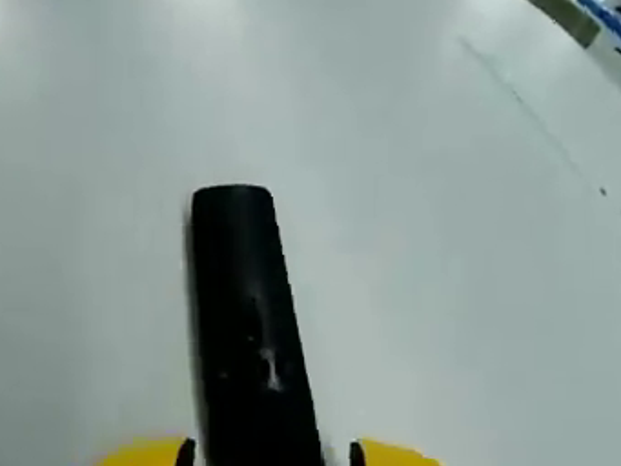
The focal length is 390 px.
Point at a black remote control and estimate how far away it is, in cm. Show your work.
Location: (255, 354)
Edge pixels: (197, 380), (302, 360)
Size in the image = √((302 − 197)² + (380 − 360)²) = 107 px
Real size ≈ 4.0 cm
Depth = focal length × real size ÷ size in the image = 390 × 4.0 ÷ 107 = 14.6 cm
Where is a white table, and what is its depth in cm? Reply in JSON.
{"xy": [501, 244], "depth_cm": 20.1}
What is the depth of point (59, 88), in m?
0.220
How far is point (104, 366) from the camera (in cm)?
14.0
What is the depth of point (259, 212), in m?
0.168
